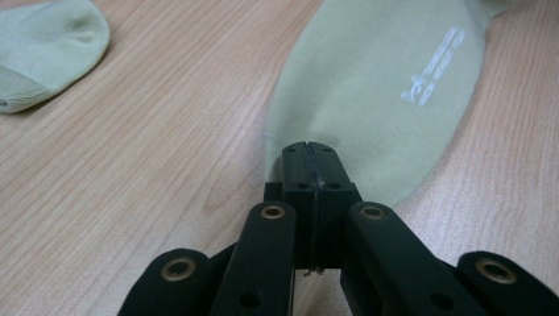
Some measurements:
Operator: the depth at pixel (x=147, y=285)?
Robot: 53 mm
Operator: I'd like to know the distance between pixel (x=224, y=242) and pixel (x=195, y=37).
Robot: 115 mm
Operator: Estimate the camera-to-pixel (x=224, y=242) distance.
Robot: 104 mm
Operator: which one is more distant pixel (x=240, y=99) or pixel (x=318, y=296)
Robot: pixel (x=240, y=99)
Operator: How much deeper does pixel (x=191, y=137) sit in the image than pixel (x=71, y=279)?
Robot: 27 mm
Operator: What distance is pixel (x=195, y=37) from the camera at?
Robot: 159 mm
